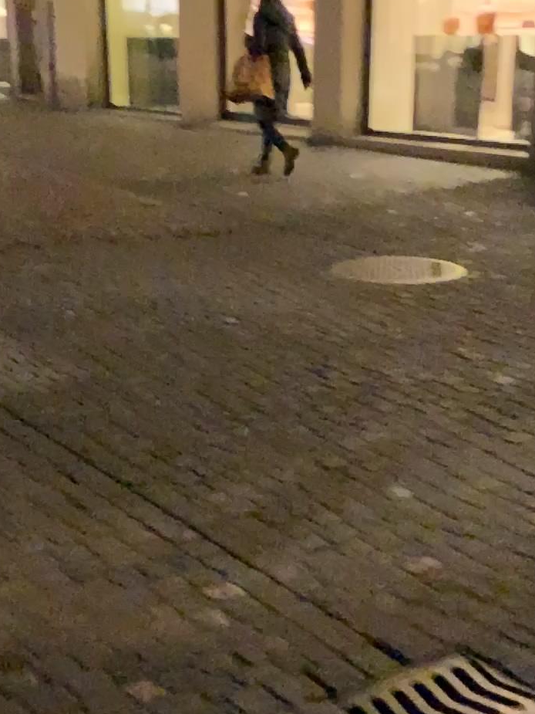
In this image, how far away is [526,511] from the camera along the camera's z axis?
3.33m

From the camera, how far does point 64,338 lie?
4983 mm

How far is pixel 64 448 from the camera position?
150 inches

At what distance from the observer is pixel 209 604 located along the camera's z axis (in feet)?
9.23

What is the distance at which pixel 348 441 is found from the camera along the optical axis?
3.85 meters

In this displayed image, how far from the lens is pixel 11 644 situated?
2589 mm

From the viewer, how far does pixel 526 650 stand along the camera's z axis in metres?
2.64

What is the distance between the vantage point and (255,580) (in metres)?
2.94

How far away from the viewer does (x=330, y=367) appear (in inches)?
181
